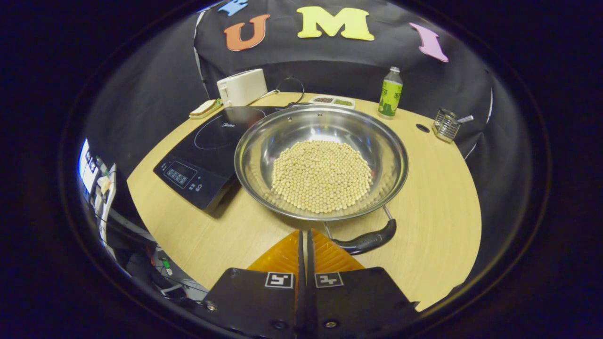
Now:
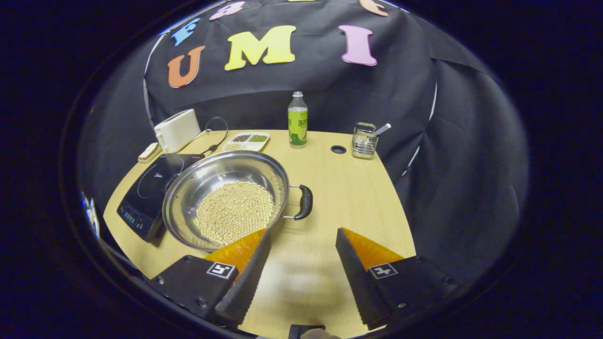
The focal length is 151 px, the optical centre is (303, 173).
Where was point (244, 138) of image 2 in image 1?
[326, 100]
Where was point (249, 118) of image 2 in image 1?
[324, 85]
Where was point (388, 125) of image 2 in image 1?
[471, 117]
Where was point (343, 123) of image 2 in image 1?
[417, 106]
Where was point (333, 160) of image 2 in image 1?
[419, 137]
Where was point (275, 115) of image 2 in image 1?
[352, 87]
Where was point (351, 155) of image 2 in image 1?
[434, 135]
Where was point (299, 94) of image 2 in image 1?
[397, 69]
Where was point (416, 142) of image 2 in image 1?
[474, 139]
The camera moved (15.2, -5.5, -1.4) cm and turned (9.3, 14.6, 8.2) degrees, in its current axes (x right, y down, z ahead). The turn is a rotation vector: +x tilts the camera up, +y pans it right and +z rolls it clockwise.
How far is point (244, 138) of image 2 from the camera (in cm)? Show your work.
Match in image 1: (326, 100)
Lens distortion: too large to triangulate
Depth ~ 55.8 cm
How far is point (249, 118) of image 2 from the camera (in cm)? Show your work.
Match in image 1: (324, 85)
Lens distortion: too large to triangulate
Depth ~ 69.6 cm
